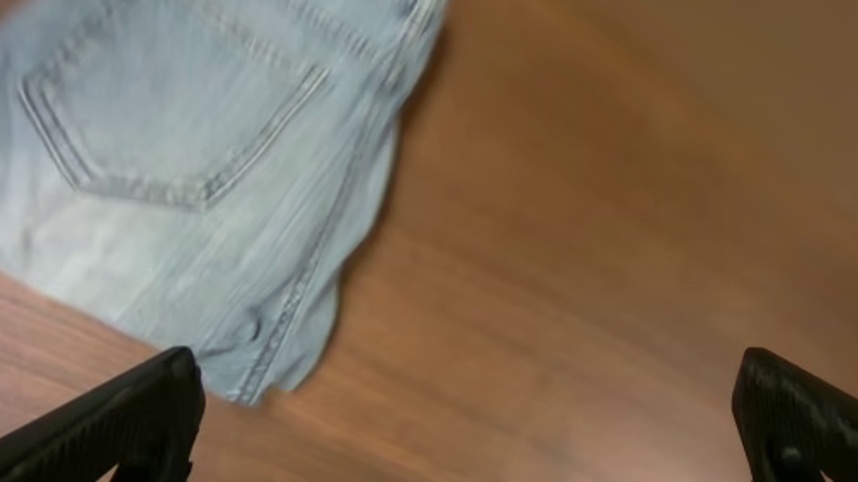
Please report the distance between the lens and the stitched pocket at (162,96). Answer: 0.317 m
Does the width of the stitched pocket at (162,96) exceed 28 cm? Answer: no
